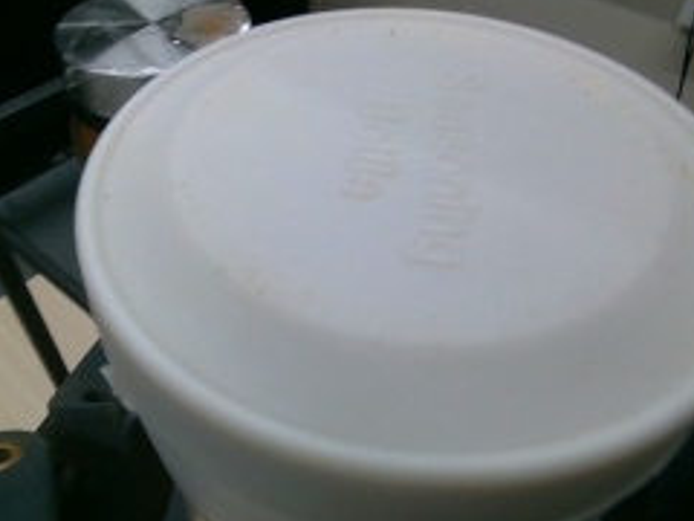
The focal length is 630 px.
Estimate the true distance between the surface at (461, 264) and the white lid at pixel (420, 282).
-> 0.004 metres
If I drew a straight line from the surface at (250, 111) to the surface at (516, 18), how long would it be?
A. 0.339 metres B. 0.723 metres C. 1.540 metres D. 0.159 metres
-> C
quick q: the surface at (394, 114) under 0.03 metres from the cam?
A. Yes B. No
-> B
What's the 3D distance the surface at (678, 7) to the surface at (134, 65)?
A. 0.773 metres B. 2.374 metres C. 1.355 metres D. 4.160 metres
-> C
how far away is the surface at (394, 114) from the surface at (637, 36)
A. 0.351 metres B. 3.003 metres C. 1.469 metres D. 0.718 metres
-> C
